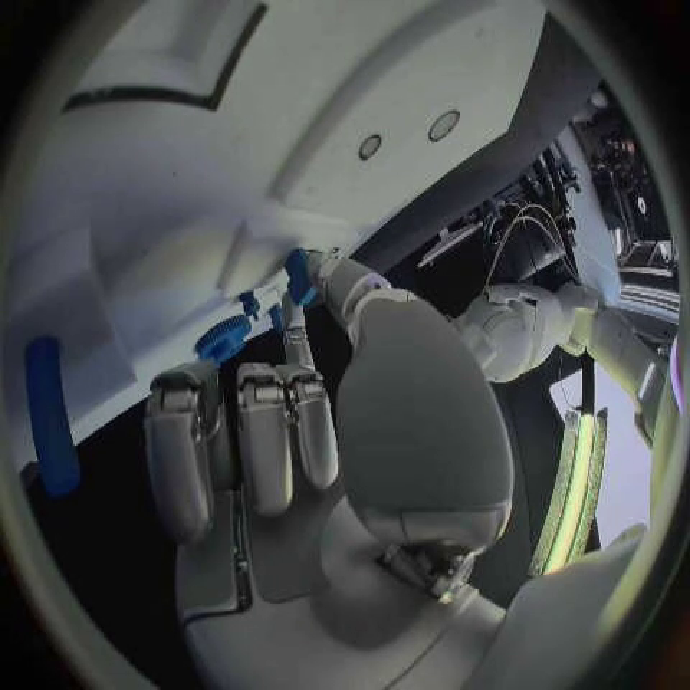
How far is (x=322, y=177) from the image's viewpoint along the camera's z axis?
0.076 metres

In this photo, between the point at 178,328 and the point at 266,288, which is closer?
the point at 178,328

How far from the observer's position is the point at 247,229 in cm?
8.2

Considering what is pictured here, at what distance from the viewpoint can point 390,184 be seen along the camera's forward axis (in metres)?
0.115

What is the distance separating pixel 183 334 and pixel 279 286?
94mm

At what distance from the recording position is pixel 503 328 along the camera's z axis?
17.8 centimetres

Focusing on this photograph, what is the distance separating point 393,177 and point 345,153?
5.5 cm

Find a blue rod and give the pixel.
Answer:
[51, 417]

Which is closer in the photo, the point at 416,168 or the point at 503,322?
the point at 416,168

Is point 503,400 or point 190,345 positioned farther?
point 503,400

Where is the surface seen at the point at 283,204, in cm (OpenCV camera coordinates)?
(-2.6, -5.2, 8.0)

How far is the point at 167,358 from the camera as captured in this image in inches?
5.27

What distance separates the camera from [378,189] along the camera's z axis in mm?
113

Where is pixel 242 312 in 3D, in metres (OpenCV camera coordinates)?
(-0.098, -0.025, 0.178)

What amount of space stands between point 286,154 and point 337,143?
0.80 inches

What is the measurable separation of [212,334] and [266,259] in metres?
0.090

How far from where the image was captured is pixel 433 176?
0.441 ft

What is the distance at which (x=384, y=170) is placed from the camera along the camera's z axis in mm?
95
